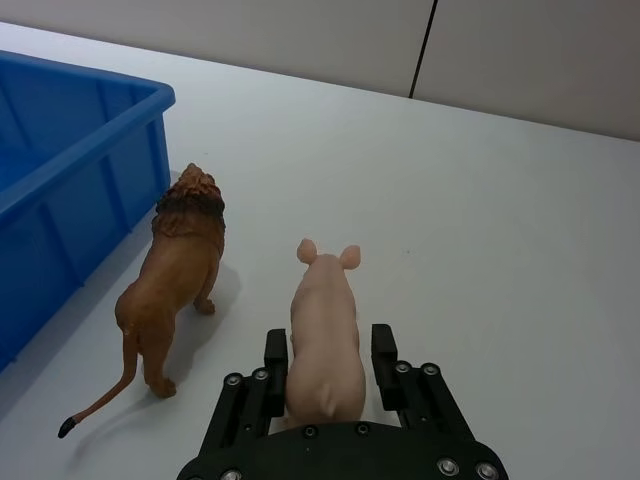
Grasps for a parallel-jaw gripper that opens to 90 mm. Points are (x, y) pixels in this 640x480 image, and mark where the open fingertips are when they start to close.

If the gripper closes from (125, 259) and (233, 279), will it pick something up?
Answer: Yes

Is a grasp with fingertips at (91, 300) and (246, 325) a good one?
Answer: Yes

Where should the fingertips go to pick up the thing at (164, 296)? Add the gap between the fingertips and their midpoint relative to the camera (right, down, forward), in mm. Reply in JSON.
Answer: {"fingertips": [[138, 221], [227, 325]], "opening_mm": 84, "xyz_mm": [-67, 13, 188]}

